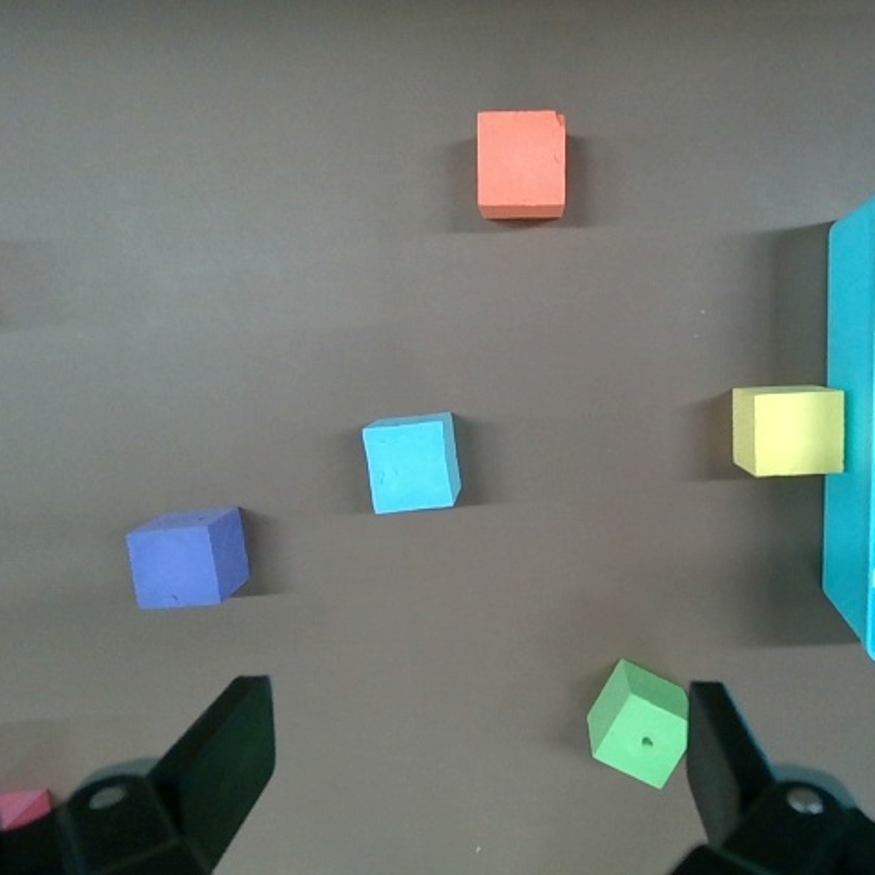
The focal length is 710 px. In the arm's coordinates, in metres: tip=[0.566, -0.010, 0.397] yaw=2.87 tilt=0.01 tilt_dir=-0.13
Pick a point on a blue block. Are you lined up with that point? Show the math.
Blue block: at (190, 564)
Where the gripper would land: (521, 456)
Error right in the image ~ -0.242 m
Error up in the image ~ -0.068 m
Image right, in the arm's axes = (cos(yaw), sin(yaw)) = (cos(2.87), sin(2.87)) = (-0.963, 0.268)
Image up, in the arm's axes = (-sin(yaw), cos(yaw)) = (-0.268, -0.963)
Move = error right * image right + error up * image up = -0.242 * (-0.963, 0.268) + (-0.068) * (-0.268, -0.963) = (0.251, 0.001) m
Target = tip + move = (0.566, -0.010) + (0.251, 0.001) = (0.817, -0.009) m
Distance to move = sqrt(0.251**2 + 0.001**2) = 0.251 m
Lined up (within 0.02 m)? 0.251 >= 0.02, so no
